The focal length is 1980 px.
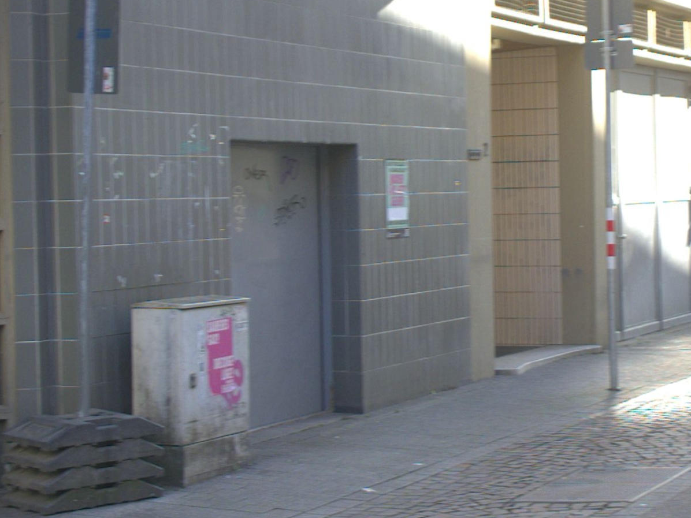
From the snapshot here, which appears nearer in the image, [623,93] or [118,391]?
[118,391]

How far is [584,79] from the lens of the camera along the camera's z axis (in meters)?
19.1

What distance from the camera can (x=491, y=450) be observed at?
12.7 metres

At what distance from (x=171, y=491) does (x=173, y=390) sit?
57 cm

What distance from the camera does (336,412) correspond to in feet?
46.6

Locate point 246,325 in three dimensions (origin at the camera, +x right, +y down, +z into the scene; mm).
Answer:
(-570, 378, 11406)

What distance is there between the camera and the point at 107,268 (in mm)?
10751

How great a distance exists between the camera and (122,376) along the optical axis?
1102 cm

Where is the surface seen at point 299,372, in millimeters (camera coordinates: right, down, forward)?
(-319, 781, 13734)

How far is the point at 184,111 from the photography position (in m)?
11.6

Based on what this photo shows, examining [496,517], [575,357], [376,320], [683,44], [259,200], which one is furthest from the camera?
[683,44]

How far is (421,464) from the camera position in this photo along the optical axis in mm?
12044

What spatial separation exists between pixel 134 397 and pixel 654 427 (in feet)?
13.0

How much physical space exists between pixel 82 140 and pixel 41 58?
0.49 meters

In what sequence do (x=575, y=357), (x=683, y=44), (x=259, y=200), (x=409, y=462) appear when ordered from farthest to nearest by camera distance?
(x=683, y=44)
(x=575, y=357)
(x=259, y=200)
(x=409, y=462)

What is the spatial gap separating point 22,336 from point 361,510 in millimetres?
2046

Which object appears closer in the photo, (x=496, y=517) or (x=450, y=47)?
(x=496, y=517)

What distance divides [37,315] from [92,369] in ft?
1.38

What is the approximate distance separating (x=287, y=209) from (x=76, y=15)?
10.6ft

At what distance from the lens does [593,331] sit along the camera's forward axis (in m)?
19.2

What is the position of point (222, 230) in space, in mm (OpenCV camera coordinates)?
(-749, -172, 12079)

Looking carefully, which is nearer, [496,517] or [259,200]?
[496,517]

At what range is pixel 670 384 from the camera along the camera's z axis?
16489 mm
